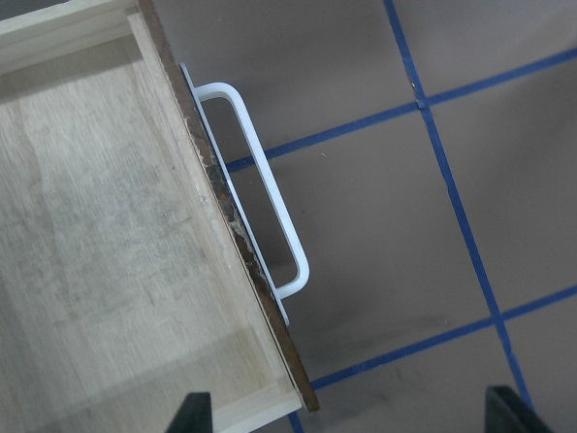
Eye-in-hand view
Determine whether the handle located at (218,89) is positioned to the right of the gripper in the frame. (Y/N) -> N
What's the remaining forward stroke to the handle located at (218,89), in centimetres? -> 18 cm
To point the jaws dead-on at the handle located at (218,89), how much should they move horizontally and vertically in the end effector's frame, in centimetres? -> left: 8 cm / up: 14 cm
